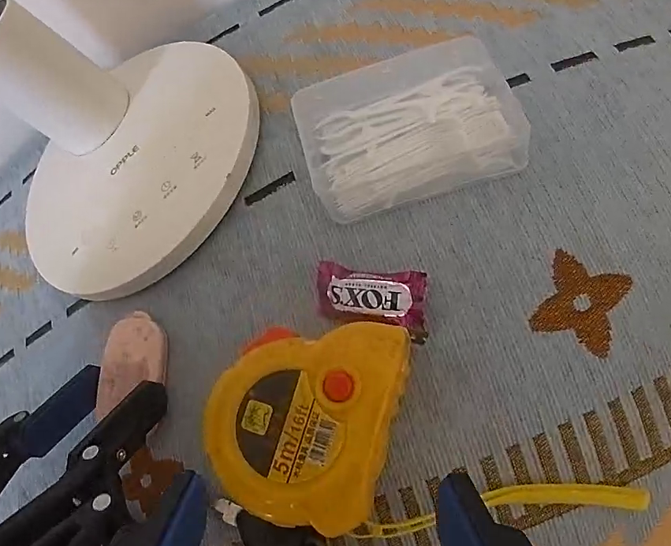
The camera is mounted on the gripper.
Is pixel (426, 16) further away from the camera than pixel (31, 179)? no
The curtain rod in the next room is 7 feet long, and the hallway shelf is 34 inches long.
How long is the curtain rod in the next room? The curtain rod is 7 feet long.
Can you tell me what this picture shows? A robot gripper reaches over a patterned grey-blue cloth holding a tape measure, a wrapped sweet, a clear box of white picks, a small pink object and the round white base of an OPPLE device.
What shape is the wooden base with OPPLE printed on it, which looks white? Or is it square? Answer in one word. Round
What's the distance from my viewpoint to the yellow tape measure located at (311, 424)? Maybe 15.1 centimeters.
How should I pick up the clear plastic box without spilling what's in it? Grip it gently by its opposite sides and keep it level so the white picks stay inside.
